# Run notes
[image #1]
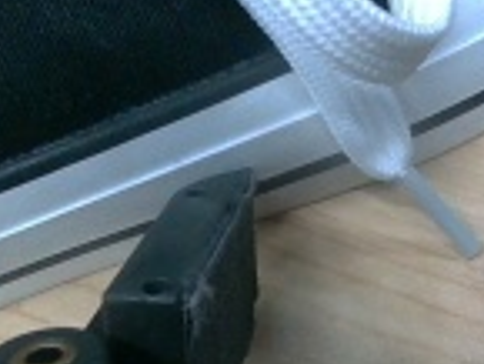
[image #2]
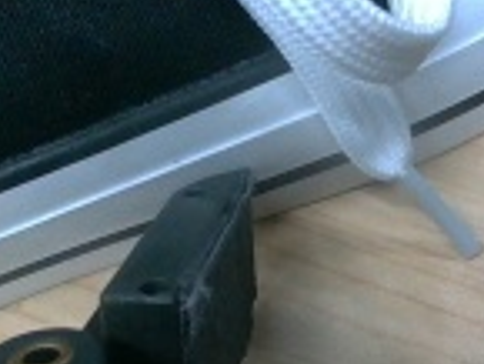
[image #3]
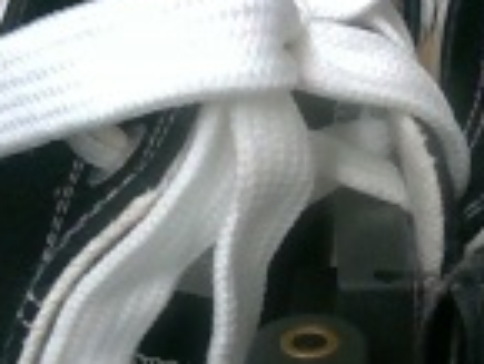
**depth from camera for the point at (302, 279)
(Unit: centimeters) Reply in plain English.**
That's 8.8 cm.

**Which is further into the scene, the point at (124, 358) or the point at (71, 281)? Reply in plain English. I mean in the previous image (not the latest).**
the point at (71, 281)

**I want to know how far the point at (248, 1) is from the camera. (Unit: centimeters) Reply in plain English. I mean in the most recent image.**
About 7.6 cm from the camera.

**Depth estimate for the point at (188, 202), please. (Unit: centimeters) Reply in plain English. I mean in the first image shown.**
Close to 9.6 cm.

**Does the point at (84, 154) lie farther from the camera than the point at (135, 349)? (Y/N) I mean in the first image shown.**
Y

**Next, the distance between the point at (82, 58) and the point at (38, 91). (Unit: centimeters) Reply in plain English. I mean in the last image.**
Looks like 0.6 cm.

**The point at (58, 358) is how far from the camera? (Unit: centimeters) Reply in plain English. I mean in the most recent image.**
It's 9.1 cm away.

